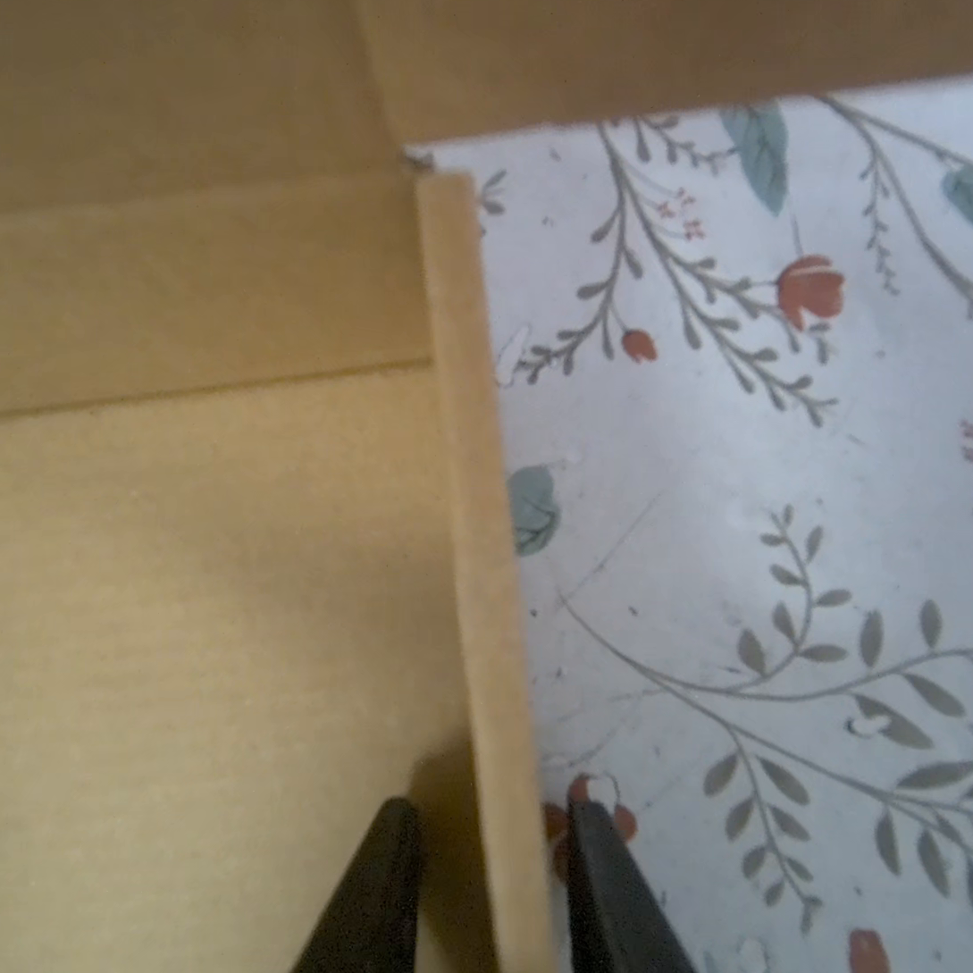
The lateral move that lines the hand up with the tan-brown cardboard paper box seen at (85, 550) is 2.8 inches left.
Only counting the approach direction, the tan-brown cardboard paper box seen at (85, 550) is forward of the fingertip plane by 1.0 inches.
